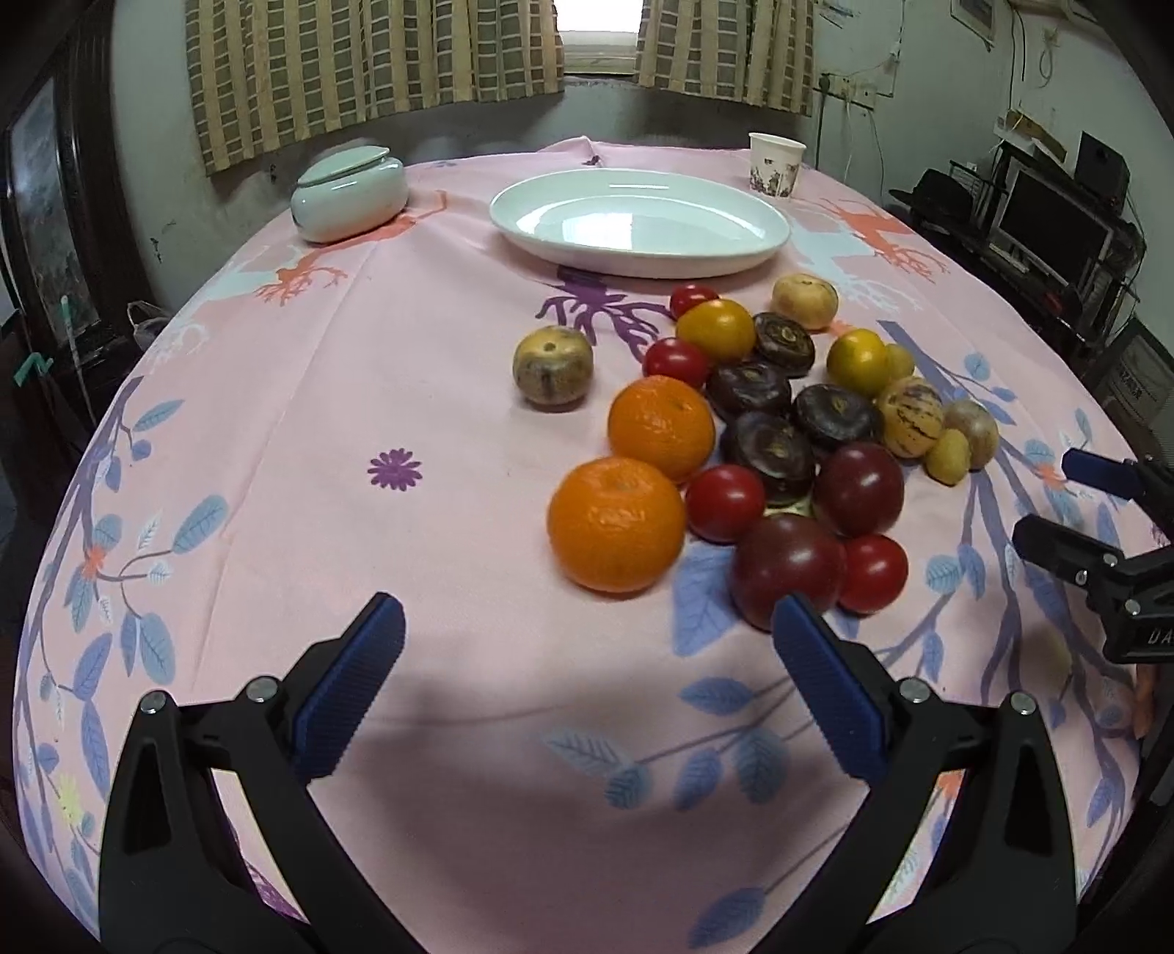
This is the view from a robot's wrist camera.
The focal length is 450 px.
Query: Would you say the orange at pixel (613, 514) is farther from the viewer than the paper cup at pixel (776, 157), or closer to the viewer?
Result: Closer
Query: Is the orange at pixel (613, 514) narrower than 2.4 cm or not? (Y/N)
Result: N
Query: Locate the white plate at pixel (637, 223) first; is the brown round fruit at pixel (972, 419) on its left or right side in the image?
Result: Right
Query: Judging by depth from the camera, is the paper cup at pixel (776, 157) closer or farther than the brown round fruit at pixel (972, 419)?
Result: Farther
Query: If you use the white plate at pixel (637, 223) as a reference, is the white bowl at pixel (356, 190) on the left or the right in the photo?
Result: Left
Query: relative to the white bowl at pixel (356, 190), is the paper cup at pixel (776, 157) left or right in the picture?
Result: Right
